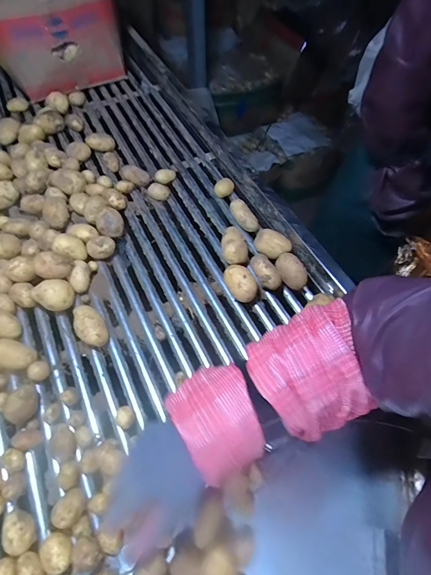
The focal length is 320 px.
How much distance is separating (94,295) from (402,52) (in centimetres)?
63.4

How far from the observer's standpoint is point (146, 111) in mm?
843

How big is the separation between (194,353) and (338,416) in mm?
252

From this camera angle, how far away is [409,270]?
78.9 centimetres

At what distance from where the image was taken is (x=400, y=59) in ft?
1.70

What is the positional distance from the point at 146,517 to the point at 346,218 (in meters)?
0.84

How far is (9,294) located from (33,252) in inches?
3.47

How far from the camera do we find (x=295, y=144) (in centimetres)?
154.9

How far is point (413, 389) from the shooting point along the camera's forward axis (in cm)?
25.5

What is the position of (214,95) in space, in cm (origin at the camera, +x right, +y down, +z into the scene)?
(-0.6, -87.3, 147.5)

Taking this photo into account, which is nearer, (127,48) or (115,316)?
(115,316)

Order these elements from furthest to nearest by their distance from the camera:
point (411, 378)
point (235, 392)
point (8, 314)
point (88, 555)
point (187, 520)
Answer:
point (8, 314), point (187, 520), point (88, 555), point (235, 392), point (411, 378)

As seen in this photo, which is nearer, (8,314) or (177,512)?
(177,512)

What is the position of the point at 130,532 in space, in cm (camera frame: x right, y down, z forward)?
(-10.2, 29.5, 39.0)

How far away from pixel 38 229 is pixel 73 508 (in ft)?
1.50

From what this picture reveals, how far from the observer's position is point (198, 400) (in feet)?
1.07

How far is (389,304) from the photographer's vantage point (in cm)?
27.5

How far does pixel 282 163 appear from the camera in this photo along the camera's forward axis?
156.5cm

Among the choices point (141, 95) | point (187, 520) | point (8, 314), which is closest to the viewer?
point (187, 520)

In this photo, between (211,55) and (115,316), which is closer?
(115,316)

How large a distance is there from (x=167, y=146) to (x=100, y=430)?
24.86 inches

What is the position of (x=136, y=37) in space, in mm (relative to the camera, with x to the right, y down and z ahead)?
(-228, -719, 933)

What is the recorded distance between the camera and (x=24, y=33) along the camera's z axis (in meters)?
0.74
